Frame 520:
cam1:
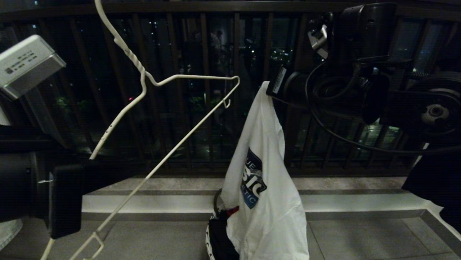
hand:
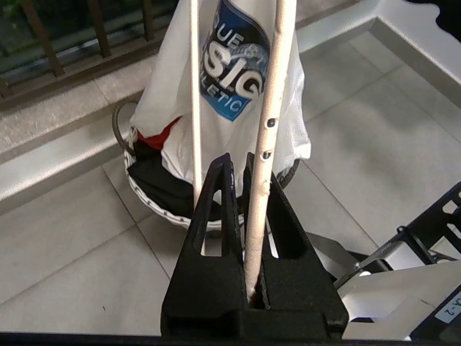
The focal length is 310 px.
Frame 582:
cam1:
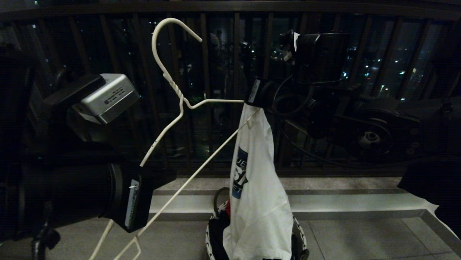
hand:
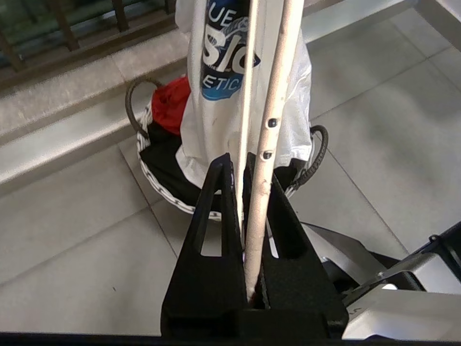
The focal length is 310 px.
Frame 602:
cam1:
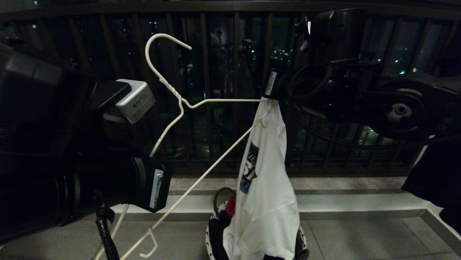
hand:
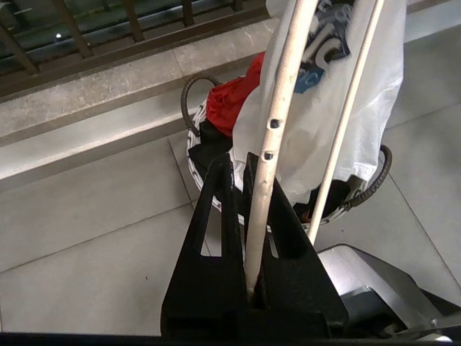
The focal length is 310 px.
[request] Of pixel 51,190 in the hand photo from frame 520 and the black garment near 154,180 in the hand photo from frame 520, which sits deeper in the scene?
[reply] pixel 51,190 in the hand photo from frame 520
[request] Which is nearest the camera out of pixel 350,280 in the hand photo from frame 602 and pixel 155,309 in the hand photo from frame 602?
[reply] pixel 350,280 in the hand photo from frame 602
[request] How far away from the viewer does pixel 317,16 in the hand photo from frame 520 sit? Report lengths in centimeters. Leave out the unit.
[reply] 108.7
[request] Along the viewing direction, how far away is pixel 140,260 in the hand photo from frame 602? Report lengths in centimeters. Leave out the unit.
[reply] 88.6
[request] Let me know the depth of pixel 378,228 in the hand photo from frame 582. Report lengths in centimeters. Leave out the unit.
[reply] 99.5
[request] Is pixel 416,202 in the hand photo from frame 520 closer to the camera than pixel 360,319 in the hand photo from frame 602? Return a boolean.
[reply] false
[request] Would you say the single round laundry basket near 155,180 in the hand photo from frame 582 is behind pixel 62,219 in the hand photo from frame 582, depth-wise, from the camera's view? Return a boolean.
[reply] false
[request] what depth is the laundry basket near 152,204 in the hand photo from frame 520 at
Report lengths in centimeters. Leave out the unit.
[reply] 65.3
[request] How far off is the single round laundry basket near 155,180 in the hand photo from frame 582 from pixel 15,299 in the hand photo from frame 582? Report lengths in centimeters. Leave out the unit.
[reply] 56.9
